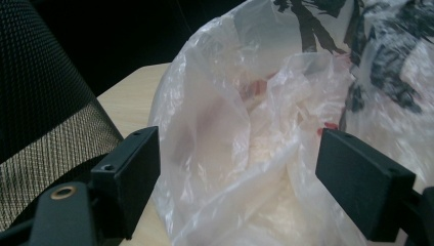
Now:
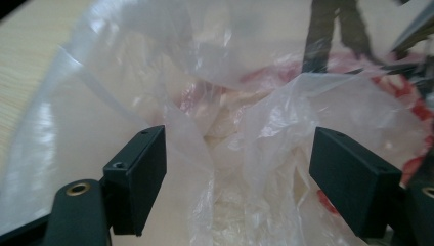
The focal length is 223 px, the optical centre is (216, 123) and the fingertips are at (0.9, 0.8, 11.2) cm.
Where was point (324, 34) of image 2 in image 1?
[311, 43]
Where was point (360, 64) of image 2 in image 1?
[334, 55]
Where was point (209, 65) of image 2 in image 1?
[248, 61]
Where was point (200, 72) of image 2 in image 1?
[243, 65]
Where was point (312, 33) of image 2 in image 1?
[304, 44]
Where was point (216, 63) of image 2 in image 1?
[252, 60]
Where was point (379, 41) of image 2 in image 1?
[337, 40]
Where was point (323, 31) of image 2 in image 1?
[310, 42]
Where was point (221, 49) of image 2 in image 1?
[254, 53]
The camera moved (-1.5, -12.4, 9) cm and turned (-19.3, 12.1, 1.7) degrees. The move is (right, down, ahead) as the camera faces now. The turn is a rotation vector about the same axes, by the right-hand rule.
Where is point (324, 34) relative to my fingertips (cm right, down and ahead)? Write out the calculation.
Match in image 1: (311, 43)
Lens distortion: small
With the camera's turn undone = (311, 43) rotated by (19.3, -12.1, -1.7) degrees = (268, -50)
Parallax in y = -50 - 34 = -84 px
Pixels from centre = -50 - 123 = -173 px
Depth = (focal length * move down - pixels from centre * move ahead) / parallax = (223 * (-12.4) - (-173) * 9) / (-84) = (-2765.2 - (-1557)) / (-84) = -1208.2 / (-84) = 14.4 cm
Right of the camera = (x - centre x) * depth / focal length = (324 - 216) * 14.4 / 223 = 7.0 cm
Down from the camera = (y - centre y) * depth / focal length = (34 - 123) * 14.4 / 223 = -5.7 cm
From the fingertips = (right, down, depth) - fingertips = (7.0, -5.7, 14.4) - (0.9, 0.8, 11.2) = (6.1, -6.5, 3.2) cm
Would closing now pinch that exact spot? no
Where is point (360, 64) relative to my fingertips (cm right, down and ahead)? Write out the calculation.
Match in image 1: (334, 55)
Lens distortion: small
With the camera's turn undone = (334, 55) rotated by (19.3, -12.1, -1.7) degrees = (290, -32)
Parallax in y = -32 - 64 = -96 px
Pixels from centre = -32 - 123 = -155 px
Depth = (focal length * move down - pixels from centre * move ahead) / parallax = (223 * (-12.4) - (-155) * 9) / (-96) = (-2765.2 - (-1395)) / (-96) = -1370.2 / (-96) = 14.3 cm
Right of the camera ~ 9.4 cm
Down from the camera ~ -3.9 cm
From the fingertips = (right, down, depth) - fingertips = (9.4, -3.9, 14.3) - (0.9, 0.8, 11.2) = (8.5, -4.7, 3.1) cm
Would closing now pinch that exact spot? no
